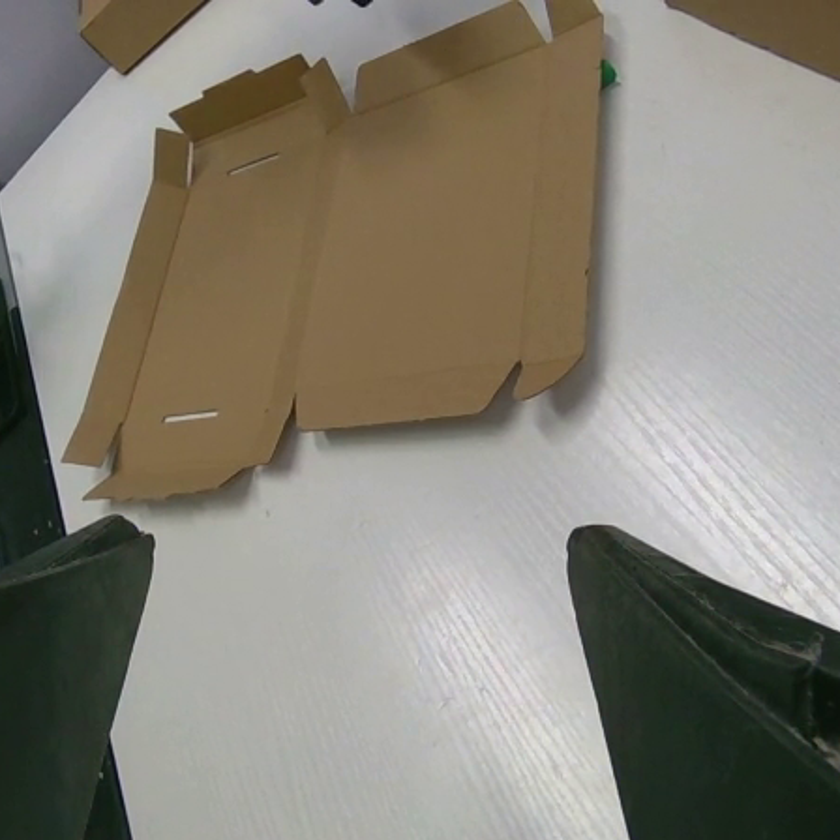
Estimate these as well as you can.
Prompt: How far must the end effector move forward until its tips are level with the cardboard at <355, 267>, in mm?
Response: around 272 mm

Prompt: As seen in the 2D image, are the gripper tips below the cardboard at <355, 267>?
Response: yes

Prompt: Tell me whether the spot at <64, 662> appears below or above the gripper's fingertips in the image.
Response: below

